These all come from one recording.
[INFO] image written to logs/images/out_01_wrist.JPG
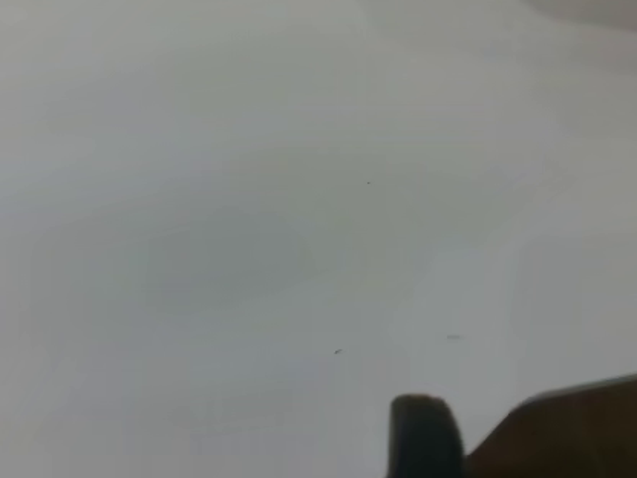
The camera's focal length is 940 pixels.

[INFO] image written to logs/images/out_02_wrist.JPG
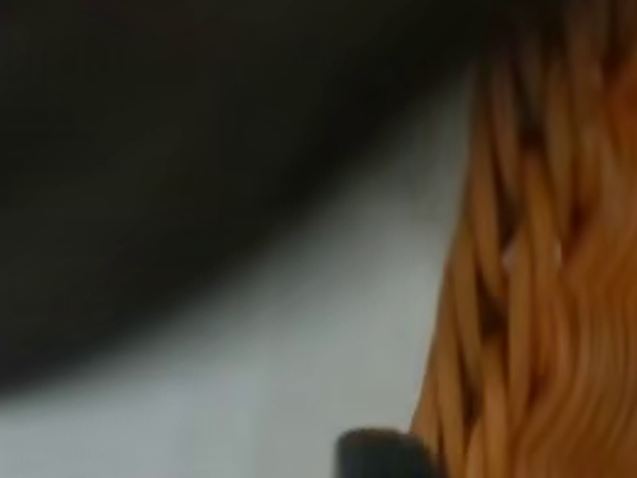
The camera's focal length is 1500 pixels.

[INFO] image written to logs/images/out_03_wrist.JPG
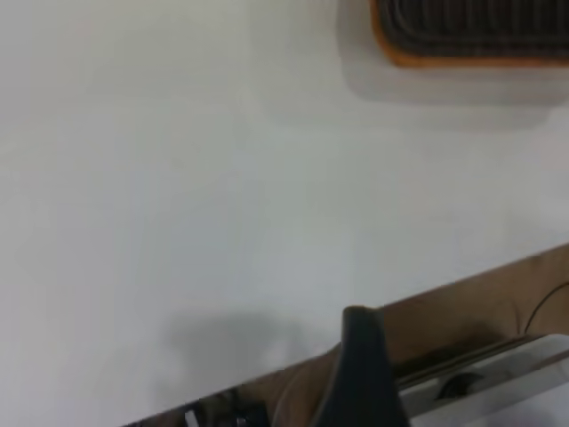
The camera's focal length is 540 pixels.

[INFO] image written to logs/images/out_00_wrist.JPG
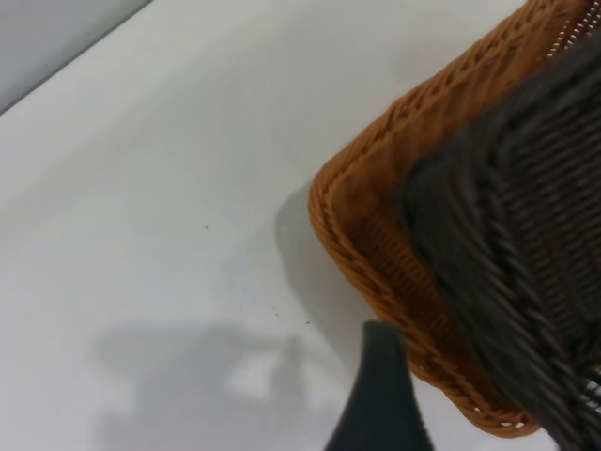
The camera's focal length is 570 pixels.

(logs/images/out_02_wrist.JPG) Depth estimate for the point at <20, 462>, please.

Relative to the camera, the point at <20, 462> sits at a depth of 0.338 m.

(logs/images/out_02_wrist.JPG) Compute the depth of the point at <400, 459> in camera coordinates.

The point at <400, 459> sits 0.122 m from the camera.

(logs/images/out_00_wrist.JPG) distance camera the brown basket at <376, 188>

The range from the camera to the brown basket at <376, 188> is 0.408 m.

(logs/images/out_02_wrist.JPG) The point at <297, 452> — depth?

The depth of the point at <297, 452> is 0.310 m.

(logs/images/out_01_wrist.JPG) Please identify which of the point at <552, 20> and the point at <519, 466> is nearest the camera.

Of the point at <552, 20> and the point at <519, 466>, the one in front from the camera's view is the point at <552, 20>.

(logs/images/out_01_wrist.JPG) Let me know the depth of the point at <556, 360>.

Looking through the camera, the point at <556, 360> is about 0.469 m away.

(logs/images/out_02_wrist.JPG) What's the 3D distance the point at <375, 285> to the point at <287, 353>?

In the real scene, the point at <375, 285> and the point at <287, 353> are separated by 0.024 m, point to point.

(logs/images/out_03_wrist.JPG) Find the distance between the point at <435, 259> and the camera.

Seen from the camera, the point at <435, 259> lies at a depth of 0.554 m.

